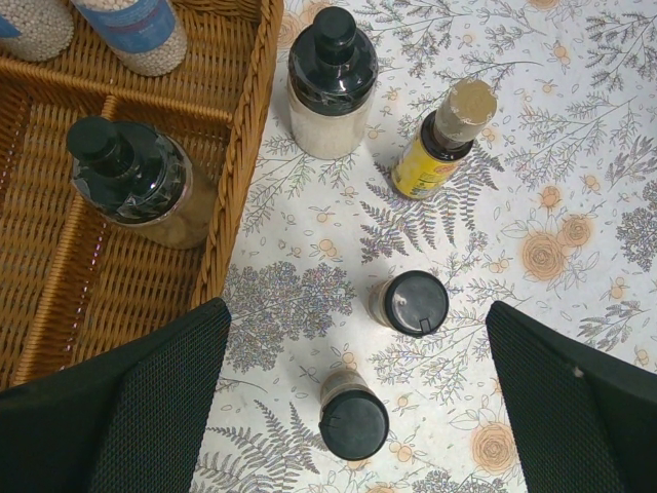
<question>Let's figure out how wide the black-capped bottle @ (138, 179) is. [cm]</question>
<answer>About 5.9 centimetres, judging by the image.</answer>
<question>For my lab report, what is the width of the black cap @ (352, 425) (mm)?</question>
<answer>Roughly 40 millimetres.</answer>
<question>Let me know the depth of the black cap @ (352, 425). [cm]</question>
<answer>Depth: 25.9 centimetres.</answer>
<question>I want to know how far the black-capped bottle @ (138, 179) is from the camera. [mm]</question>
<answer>I'd estimate 245 millimetres.</answer>
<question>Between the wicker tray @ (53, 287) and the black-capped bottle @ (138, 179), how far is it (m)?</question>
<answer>About 0.112 metres, straight-line.</answer>
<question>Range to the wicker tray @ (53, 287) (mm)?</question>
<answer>290 millimetres, roughly.</answer>
